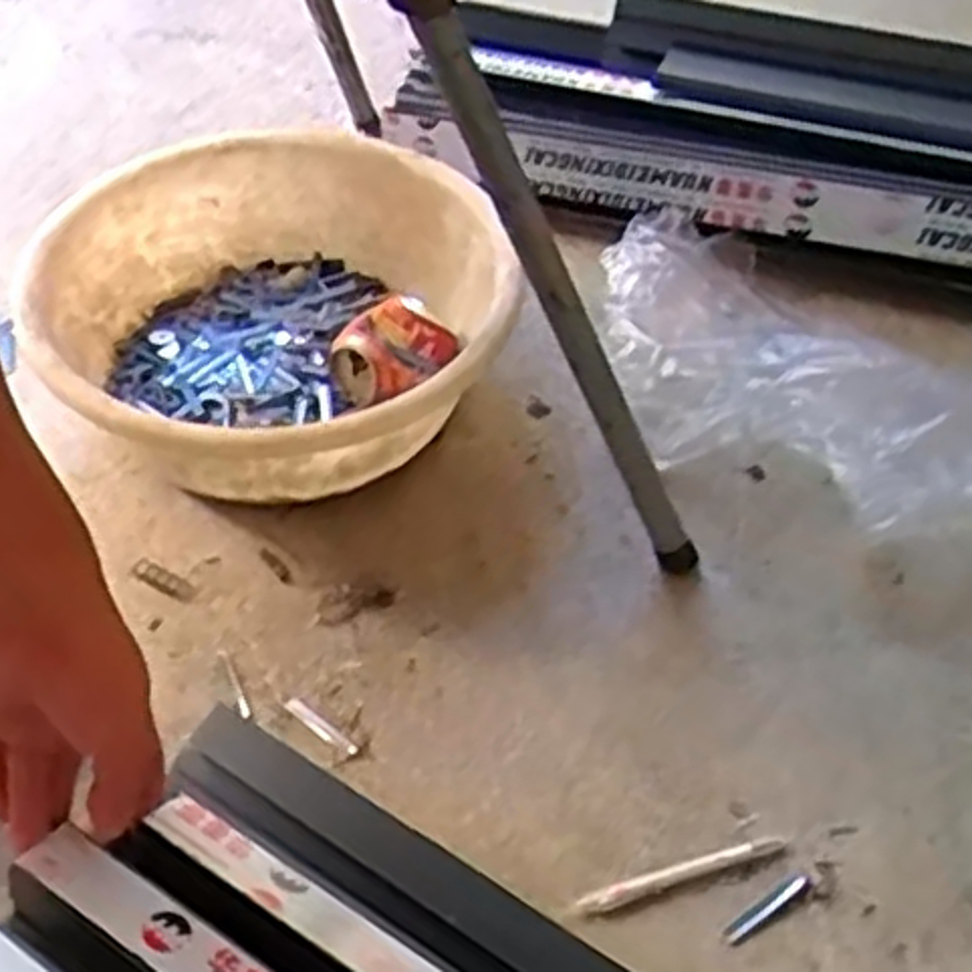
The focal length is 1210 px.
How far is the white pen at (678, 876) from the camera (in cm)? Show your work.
Opposite edges: (571, 912), (781, 838)
Physical size across the line of sight: about 13.5 cm
Apparent size = sqrt((781 - 571)^2 + (912 - 838)^2) = 223 px
Distance from the camera = focal length * physical size / apparent size = 1210 * 13.5 / 223 = 73.3 cm
